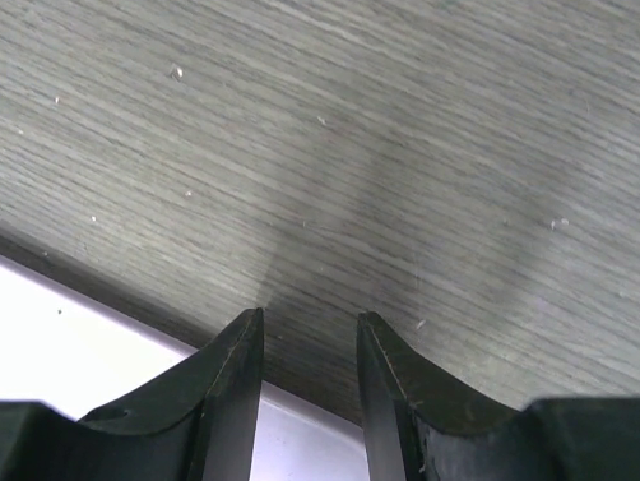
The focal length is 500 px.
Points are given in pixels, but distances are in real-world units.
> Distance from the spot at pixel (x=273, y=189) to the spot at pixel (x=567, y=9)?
92 mm.
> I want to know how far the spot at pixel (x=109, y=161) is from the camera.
155 mm.
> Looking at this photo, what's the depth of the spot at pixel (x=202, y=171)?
151 mm.
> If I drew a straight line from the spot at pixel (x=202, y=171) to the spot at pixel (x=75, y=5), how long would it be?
62 mm.
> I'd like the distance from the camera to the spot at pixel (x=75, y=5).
150 mm.
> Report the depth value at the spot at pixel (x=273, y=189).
149 mm.
